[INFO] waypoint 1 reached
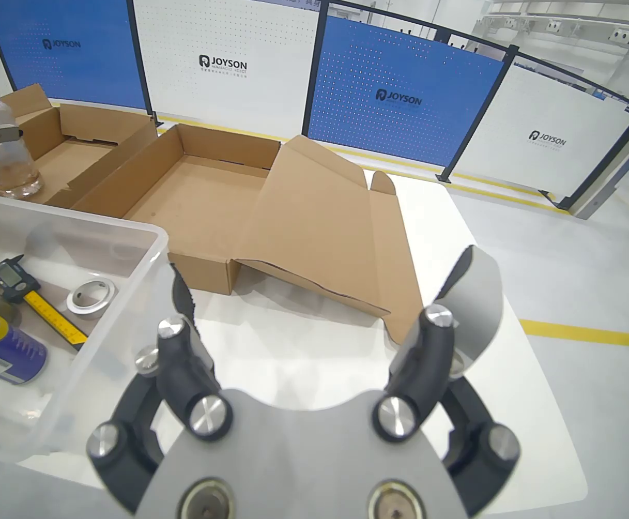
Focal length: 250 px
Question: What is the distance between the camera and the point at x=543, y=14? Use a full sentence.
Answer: The estimated depth of the point at x=543, y=14 from the camera is 188.3 centimeters.

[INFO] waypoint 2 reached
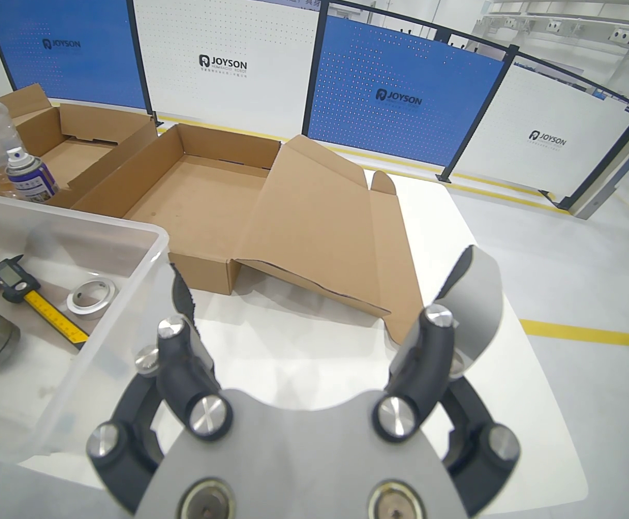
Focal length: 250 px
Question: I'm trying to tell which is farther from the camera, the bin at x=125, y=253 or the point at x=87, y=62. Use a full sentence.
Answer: Comparing the bin at x=125, y=253 with the point at x=87, y=62, the object at greater depth is the point at x=87, y=62.

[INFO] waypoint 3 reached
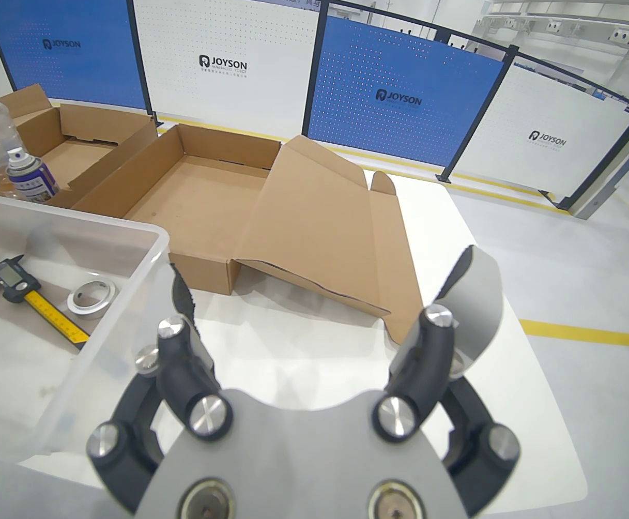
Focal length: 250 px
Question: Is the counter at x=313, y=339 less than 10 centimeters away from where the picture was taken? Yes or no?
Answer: No

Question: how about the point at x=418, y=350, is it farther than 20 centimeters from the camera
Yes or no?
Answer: No

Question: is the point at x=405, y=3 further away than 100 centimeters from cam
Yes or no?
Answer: Yes

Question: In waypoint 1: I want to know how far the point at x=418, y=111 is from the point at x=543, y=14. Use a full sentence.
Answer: The actual distance between the point at x=418, y=111 and the point at x=543, y=14 is close to 147.7 centimeters.

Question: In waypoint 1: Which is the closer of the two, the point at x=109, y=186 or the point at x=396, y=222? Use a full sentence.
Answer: Checking the point at x=109, y=186 against the point at x=396, y=222, the one with less depth is the point at x=109, y=186.

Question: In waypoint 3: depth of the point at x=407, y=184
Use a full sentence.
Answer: The range from the camera to the point at x=407, y=184 is 58.3 centimeters.

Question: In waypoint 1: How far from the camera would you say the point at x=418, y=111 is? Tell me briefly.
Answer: The point at x=418, y=111 is at a depth of 209.3 centimeters.

